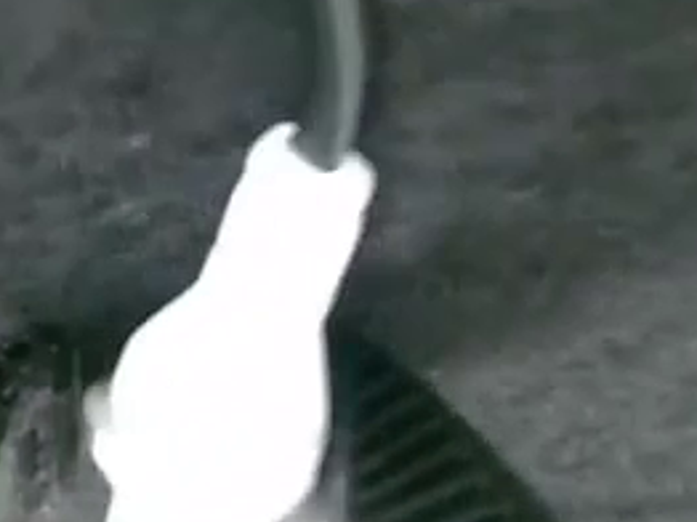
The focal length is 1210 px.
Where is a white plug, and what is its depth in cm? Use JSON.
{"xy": [208, 422], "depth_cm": 10.4}
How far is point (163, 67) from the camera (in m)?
0.087
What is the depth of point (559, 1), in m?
0.084
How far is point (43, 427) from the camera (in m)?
0.113
